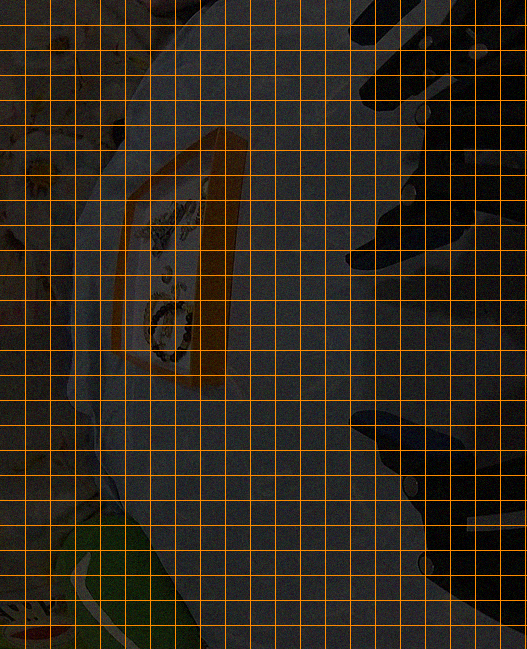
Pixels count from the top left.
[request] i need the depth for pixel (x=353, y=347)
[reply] ~5.6 in
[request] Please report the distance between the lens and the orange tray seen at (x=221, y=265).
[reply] ~8.2 in
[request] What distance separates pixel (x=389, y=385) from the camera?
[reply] ~5.0 in
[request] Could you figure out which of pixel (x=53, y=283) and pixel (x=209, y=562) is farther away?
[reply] pixel (x=53, y=283)
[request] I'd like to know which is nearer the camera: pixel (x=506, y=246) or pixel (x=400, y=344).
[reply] pixel (x=506, y=246)
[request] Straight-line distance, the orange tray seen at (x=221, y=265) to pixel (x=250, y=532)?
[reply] ~8.2 in
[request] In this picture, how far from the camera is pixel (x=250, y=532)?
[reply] ~7.4 in
